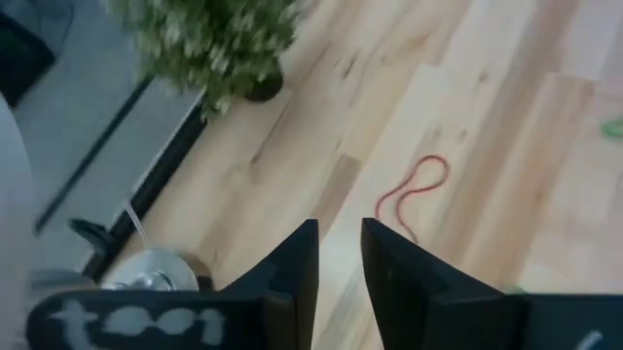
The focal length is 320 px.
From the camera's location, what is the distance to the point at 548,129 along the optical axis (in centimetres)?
31.5

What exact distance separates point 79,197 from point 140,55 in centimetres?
173.5

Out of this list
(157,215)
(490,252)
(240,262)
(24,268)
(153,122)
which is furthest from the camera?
(153,122)

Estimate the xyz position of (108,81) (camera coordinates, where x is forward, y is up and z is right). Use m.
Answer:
(1.924, 0.600, -1.265)

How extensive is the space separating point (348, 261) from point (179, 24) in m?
0.26

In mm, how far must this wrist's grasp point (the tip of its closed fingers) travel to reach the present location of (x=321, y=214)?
238

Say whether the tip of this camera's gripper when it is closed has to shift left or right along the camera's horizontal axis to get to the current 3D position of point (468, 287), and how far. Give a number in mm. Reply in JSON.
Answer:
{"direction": "right", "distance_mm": 20}

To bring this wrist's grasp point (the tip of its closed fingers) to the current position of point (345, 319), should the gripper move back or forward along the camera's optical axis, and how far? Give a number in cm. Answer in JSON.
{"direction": "forward", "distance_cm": 19.2}

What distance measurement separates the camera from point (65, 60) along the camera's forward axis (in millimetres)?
2125

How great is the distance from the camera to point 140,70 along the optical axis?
30.8 centimetres

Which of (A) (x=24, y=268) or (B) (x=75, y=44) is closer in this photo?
(A) (x=24, y=268)

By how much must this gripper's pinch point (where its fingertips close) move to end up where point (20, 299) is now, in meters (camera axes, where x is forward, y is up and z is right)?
(0.012, -0.028, -0.124)

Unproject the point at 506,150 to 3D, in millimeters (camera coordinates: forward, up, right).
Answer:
(319, 29, 197)

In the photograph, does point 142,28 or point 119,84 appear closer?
point 142,28

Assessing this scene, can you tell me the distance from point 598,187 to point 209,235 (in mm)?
398

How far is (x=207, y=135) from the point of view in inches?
16.88

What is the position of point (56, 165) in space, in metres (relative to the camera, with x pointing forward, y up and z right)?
(1.771, 0.072, -1.459)

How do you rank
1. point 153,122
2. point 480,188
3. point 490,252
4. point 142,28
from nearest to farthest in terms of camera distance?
1. point 142,28
2. point 490,252
3. point 480,188
4. point 153,122

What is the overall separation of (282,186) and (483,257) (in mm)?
219

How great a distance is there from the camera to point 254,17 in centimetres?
27.0

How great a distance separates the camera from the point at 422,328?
2.41 inches

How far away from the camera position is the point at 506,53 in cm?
35.7

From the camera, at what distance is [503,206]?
30.1 cm

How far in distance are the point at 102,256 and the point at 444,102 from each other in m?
0.44

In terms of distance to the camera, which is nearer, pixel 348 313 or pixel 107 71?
pixel 348 313

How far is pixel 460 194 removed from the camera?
31.5cm

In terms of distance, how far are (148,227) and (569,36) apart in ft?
1.78
